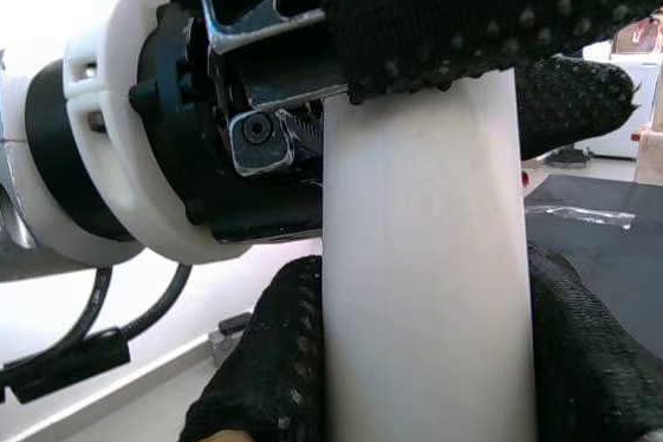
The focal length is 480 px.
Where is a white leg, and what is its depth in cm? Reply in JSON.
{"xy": [428, 339], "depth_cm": 6.6}
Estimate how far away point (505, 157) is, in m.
0.073
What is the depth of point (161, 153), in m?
0.102
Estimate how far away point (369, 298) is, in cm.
6.9
